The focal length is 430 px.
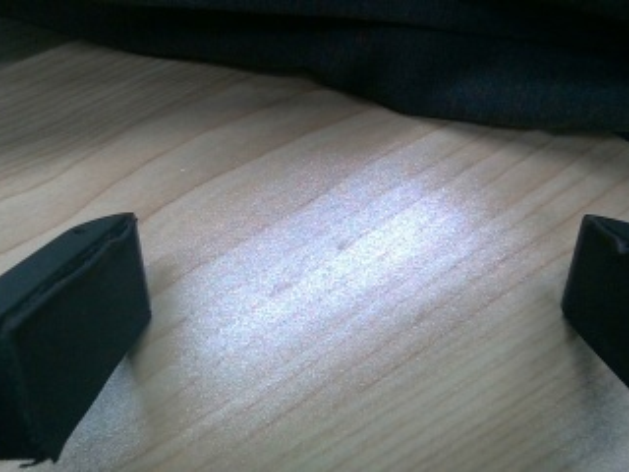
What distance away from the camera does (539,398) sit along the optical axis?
0.299ft

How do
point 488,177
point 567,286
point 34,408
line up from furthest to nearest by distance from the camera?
1. point 488,177
2. point 567,286
3. point 34,408

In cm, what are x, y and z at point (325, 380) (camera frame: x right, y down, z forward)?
(0.2, 3.1, 9.3)

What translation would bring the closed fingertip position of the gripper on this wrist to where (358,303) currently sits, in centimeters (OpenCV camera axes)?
(-0.3, 1.4, -1.2)

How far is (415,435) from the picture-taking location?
89mm

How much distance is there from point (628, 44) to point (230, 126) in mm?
106

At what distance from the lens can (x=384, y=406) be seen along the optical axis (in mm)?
91

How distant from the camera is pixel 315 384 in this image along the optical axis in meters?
0.093

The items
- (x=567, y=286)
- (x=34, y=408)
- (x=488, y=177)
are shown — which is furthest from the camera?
(x=488, y=177)

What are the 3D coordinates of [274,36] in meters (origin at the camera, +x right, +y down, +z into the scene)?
(-0.011, -0.056, 0.119)

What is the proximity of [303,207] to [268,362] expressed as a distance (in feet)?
0.127

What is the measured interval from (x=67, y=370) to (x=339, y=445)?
0.054 meters

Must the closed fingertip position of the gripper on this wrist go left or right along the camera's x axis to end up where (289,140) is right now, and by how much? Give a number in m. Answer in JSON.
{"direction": "left", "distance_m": 0.020}

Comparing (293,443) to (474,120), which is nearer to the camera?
(293,443)

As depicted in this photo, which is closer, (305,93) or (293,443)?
(293,443)

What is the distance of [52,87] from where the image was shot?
12.4 centimetres

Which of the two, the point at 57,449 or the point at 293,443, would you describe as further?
the point at 293,443

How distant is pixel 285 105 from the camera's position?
121 millimetres

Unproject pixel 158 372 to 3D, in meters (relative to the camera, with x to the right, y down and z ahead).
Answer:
(-0.034, 0.030, 0.094)

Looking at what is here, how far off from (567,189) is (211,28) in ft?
0.351

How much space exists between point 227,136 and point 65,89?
50mm

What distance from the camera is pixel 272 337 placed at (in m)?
0.097

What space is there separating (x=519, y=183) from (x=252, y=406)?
8.6cm

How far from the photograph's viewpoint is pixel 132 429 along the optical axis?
0.295 feet

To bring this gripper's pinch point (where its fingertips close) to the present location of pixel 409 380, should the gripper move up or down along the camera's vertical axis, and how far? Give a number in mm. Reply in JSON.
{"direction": "down", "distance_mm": 30}

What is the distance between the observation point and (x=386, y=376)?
0.093 metres

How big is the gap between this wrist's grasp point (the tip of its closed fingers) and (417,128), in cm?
3.6
